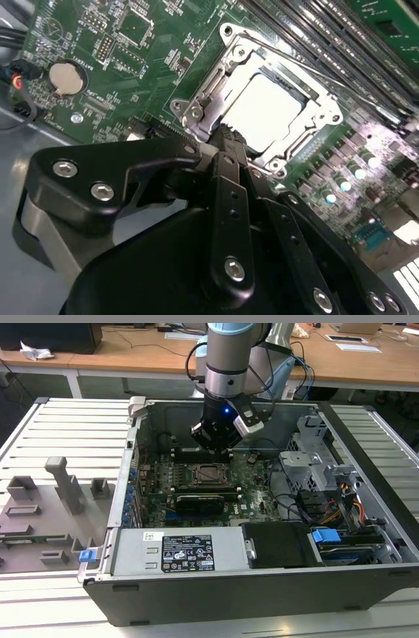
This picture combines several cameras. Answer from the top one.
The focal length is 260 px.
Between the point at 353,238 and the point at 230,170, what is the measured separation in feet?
0.619

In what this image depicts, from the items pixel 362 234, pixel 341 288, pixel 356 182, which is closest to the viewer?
pixel 341 288

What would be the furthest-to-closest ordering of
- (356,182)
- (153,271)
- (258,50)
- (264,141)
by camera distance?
(356,182), (264,141), (258,50), (153,271)

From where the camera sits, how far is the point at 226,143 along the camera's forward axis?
0.458 feet

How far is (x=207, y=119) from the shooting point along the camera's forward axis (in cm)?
17.1

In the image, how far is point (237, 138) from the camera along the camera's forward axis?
155 mm

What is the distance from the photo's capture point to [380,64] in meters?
0.159

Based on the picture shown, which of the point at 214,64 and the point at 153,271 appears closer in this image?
the point at 153,271

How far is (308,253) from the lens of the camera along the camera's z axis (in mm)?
80

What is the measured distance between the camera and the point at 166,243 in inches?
2.73

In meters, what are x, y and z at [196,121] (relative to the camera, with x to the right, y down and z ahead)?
(-0.008, -0.023, 0.174)

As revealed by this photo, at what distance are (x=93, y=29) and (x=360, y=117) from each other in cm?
18.1

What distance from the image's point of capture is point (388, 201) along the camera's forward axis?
21.1 cm

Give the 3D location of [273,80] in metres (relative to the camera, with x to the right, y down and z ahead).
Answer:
(0.041, -0.047, 0.161)

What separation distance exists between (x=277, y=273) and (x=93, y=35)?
0.157 meters

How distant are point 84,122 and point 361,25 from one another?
0.184 meters

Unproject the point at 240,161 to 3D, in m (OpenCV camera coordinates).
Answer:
(0.016, 0.002, 0.130)

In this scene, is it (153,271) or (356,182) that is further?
(356,182)

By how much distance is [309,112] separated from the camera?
0.170 m

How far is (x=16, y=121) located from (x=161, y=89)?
9.7cm

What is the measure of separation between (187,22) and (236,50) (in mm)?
32

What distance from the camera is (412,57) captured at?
147 millimetres

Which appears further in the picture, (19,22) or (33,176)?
(19,22)
